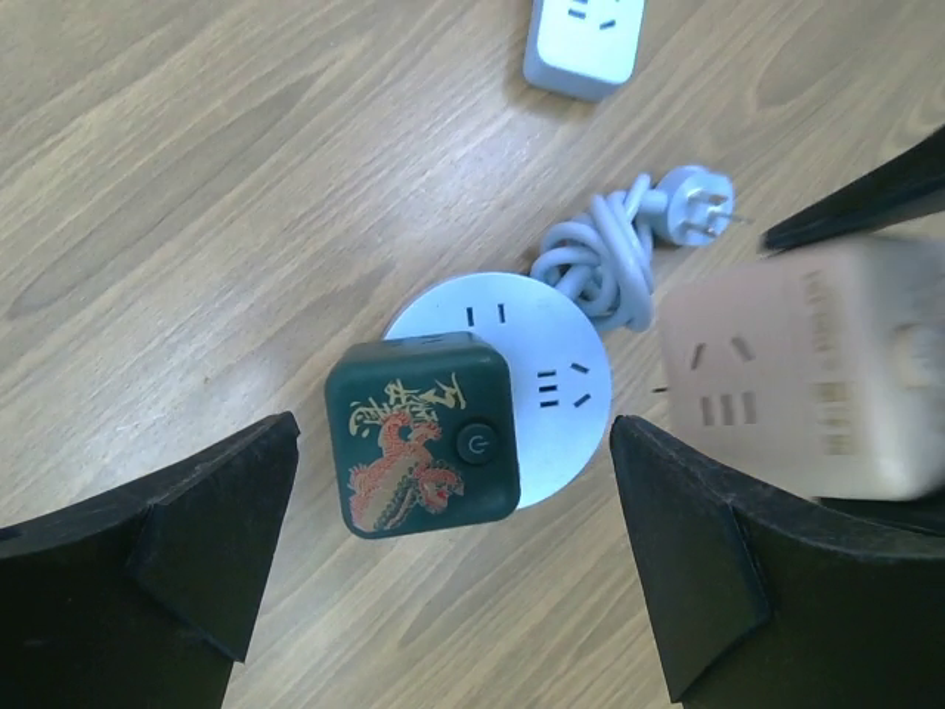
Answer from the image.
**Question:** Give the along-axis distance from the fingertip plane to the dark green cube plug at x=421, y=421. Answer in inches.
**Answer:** ~0.5 inches

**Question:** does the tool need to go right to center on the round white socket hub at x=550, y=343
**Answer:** yes

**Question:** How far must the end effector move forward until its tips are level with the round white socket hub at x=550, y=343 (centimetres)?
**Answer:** ~7.5 centimetres

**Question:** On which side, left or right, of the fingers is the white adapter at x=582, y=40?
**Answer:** right

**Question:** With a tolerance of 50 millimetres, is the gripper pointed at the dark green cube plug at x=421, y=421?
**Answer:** yes

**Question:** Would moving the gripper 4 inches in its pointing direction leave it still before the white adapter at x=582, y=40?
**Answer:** yes

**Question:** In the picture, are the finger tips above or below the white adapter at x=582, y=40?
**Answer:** below

